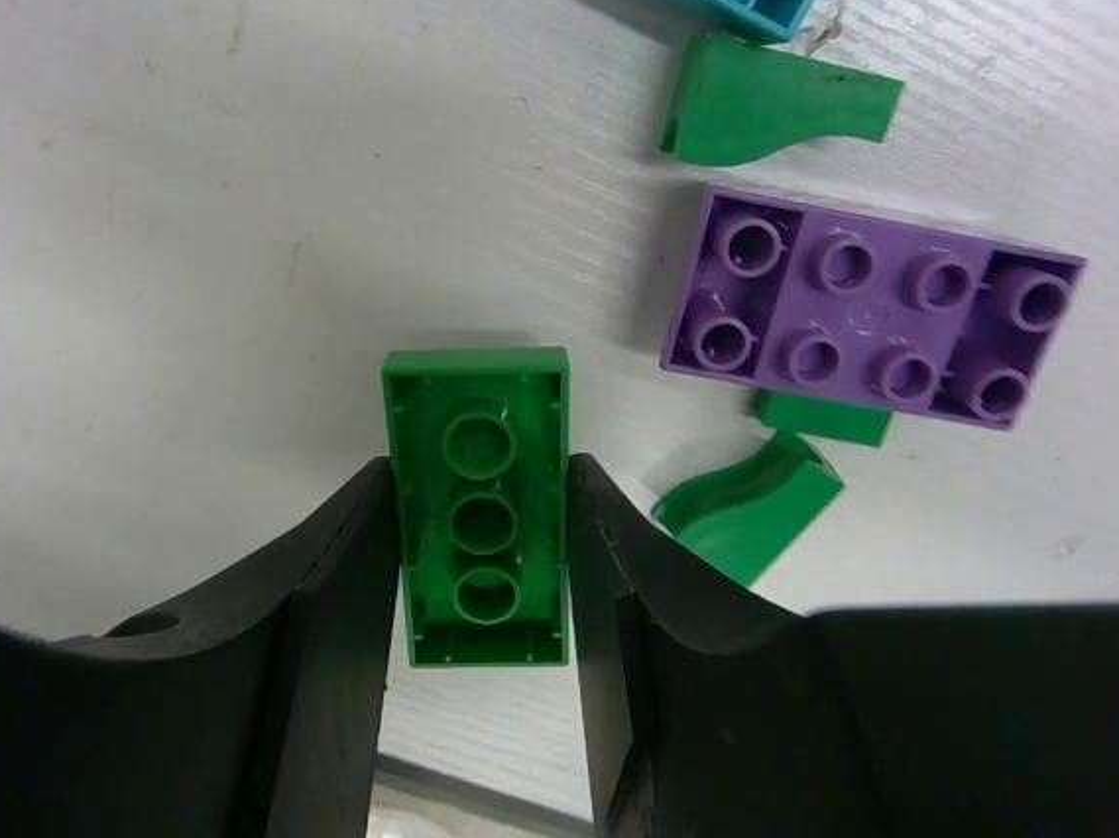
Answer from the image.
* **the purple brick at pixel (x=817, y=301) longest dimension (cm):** 6.0
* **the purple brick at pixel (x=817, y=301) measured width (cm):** 3.1
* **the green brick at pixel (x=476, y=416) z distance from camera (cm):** 13.2
